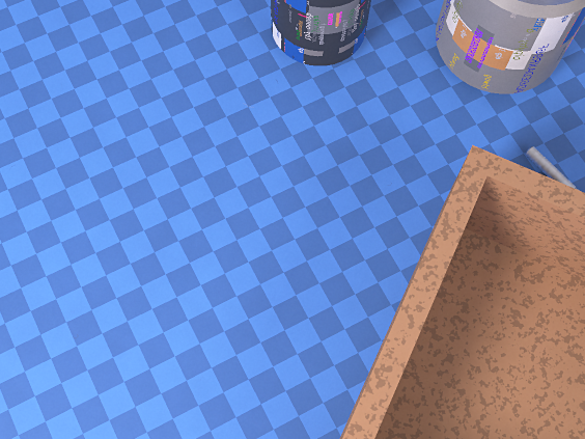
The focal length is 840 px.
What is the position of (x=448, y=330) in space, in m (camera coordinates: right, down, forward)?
(0.088, 0.063, 0.472)

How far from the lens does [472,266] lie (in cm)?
48.6

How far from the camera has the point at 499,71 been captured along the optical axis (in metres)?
0.50

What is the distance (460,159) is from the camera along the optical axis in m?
0.51

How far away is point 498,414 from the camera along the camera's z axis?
45.5 cm

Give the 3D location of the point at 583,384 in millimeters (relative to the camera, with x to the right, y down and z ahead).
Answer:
(161, 91, 462)

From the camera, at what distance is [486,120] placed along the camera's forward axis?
524 millimetres

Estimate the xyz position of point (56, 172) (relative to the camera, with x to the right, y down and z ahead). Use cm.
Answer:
(-14.2, -2.8, 50.6)

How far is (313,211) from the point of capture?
500 mm

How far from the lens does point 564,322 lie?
0.47 m

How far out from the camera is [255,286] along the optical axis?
48.2 centimetres

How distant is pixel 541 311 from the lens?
0.48m
